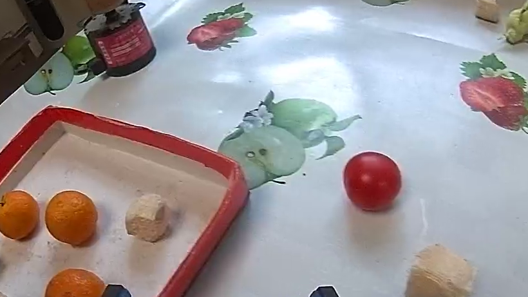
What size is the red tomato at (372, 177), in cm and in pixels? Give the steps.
Actual span ≈ 3.1 cm
Opposite edges: (372, 152), (372, 210)
Span in pixels = 210 − 152 = 58 px
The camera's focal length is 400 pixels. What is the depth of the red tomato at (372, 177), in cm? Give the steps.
Depth = focal length × actual span ÷ span in pixels = 400 × 3.1 ÷ 58 = 21.4 cm
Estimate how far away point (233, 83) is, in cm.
31.8
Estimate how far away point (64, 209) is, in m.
0.234
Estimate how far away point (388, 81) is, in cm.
27.4
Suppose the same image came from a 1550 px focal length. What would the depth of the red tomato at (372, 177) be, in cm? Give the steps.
Depth = focal length × actual span ÷ span in pixels = 1550 × 3.1 ÷ 58 = 82.8 cm
